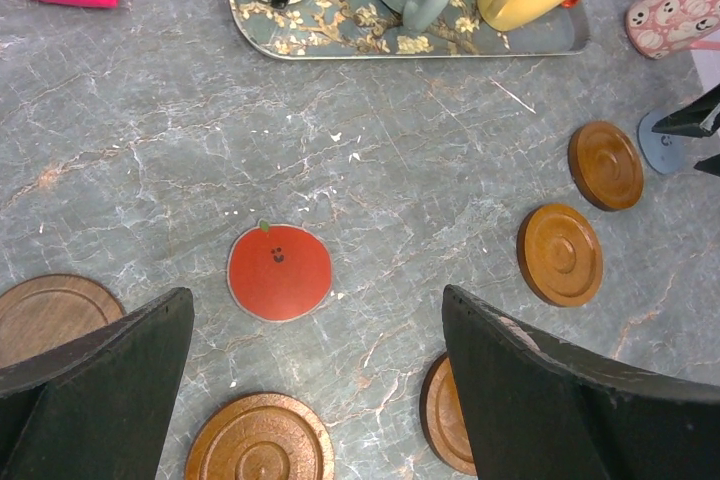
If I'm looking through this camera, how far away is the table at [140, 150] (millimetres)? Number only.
332

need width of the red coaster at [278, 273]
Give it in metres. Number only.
0.087

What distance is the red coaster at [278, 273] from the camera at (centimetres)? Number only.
35.0

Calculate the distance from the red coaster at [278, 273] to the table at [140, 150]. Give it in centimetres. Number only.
14.3

